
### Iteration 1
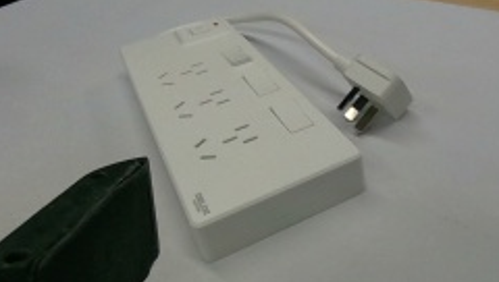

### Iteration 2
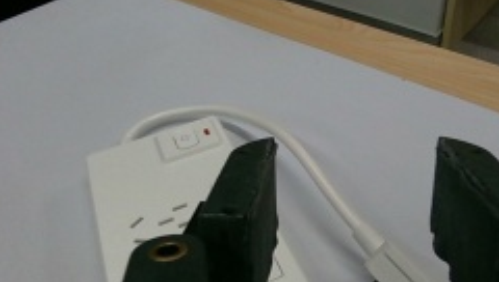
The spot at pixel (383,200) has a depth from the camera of 26.6cm.
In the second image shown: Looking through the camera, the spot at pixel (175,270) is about 6.6cm away.
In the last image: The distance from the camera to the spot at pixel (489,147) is 28.5cm.
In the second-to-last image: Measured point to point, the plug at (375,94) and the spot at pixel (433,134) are 4.2cm apart.
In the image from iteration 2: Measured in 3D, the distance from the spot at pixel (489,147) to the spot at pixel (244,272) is 26.6cm.
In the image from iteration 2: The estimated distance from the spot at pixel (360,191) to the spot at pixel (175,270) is 22.3cm.
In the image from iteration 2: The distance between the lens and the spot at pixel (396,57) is 41.8cm.
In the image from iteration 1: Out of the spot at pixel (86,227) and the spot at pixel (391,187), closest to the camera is the spot at pixel (86,227).
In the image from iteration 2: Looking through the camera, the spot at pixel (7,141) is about 36.0cm away.
